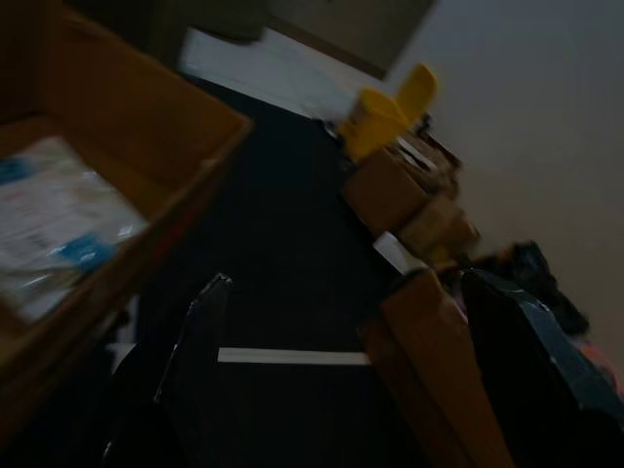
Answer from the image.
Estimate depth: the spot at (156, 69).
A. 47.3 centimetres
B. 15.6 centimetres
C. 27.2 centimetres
A
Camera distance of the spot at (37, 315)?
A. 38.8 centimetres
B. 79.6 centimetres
A
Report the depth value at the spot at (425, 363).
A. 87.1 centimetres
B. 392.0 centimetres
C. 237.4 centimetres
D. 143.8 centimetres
A
